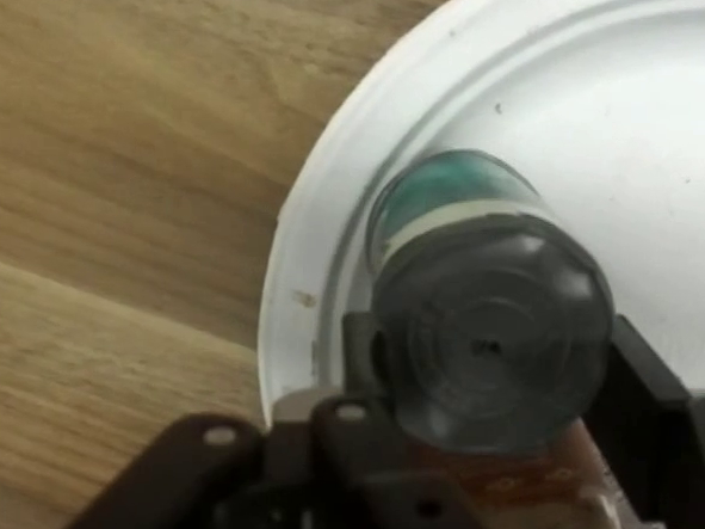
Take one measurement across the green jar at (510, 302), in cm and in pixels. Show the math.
Real size ≈ 4.2 cm
Opposite edges: (370, 301), (612, 304)
Size in the image = √((612 - 370)² + (304 - 301)²) = 242 px
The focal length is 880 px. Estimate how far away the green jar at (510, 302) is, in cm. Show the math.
Depth = focal length × real size / size in the image = 880 × 4.2 / 242 = 15.3 cm
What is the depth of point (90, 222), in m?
0.233
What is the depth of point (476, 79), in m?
0.200
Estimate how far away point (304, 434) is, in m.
0.127
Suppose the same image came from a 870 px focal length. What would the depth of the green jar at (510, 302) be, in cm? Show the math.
Depth = focal length × real size / size in the image = 870 × 4.2 / 242 = 15.1 cm
